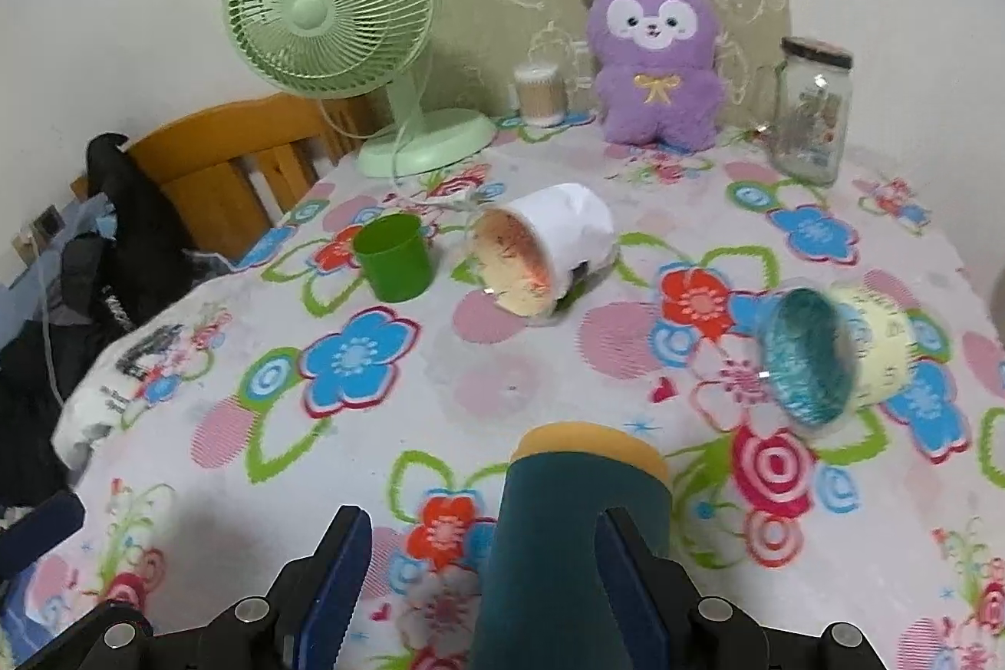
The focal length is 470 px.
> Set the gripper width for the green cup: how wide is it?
48 mm
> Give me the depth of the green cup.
331 mm
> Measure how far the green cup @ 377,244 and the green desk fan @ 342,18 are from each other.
226 mm
